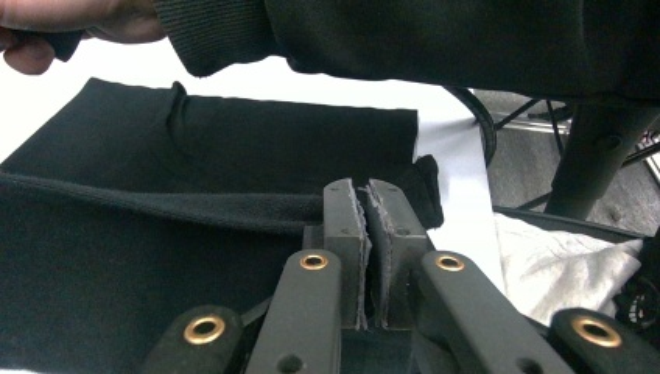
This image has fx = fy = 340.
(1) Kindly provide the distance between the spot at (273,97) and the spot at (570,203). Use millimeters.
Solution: Looks like 425 mm.
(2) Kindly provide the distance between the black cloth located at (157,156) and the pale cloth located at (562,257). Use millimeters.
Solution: Looks like 350 mm.
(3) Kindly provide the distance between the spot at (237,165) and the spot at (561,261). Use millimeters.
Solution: Looks like 280 mm.
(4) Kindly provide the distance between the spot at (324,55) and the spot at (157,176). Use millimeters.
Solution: Looks like 168 mm.
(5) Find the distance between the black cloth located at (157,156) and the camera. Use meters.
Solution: I'd estimate 0.271 m.
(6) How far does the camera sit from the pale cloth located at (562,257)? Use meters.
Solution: Roughly 0.289 m from the viewpoint.
